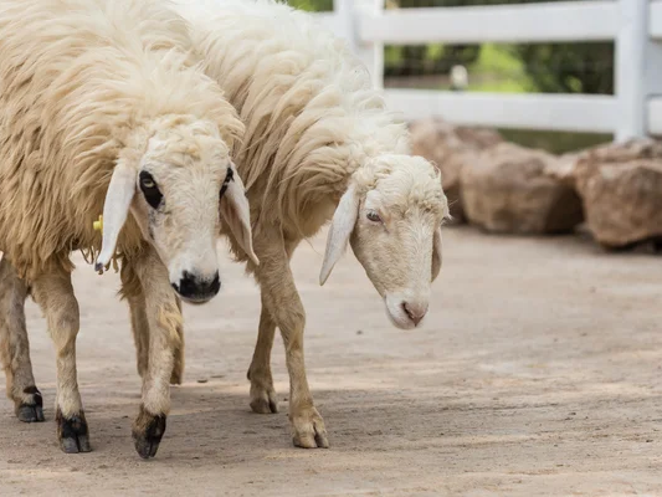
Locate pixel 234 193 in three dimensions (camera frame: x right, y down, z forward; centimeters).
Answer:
(-32, -18, 872)

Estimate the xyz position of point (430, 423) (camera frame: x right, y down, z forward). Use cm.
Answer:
(37, 65, 992)

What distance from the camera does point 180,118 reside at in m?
8.49

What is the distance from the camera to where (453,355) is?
12276 mm

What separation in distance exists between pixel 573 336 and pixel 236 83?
3.56m

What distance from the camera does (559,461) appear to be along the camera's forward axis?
873cm

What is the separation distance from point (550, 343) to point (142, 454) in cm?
424

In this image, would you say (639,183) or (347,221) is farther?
(639,183)

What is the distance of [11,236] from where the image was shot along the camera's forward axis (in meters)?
9.08

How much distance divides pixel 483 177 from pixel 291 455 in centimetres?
1020

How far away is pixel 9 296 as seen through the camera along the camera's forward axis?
34.5ft

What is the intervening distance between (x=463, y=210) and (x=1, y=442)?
11.4 m

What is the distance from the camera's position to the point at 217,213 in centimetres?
837

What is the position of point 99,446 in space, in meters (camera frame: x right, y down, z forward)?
(-0.80, 0.69, 9.25)

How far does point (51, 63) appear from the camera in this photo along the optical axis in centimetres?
907

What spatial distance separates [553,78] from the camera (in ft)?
81.8

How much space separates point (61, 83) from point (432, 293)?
658cm

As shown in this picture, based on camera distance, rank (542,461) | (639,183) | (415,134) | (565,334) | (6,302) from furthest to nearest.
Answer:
(415,134), (639,183), (565,334), (6,302), (542,461)

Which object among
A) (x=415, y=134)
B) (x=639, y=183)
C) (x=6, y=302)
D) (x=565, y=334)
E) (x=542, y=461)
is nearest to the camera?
(x=542, y=461)

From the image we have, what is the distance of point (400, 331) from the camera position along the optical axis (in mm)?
13447

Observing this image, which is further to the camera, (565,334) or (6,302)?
(565,334)

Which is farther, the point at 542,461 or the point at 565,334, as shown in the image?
the point at 565,334

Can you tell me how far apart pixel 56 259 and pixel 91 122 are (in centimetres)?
74
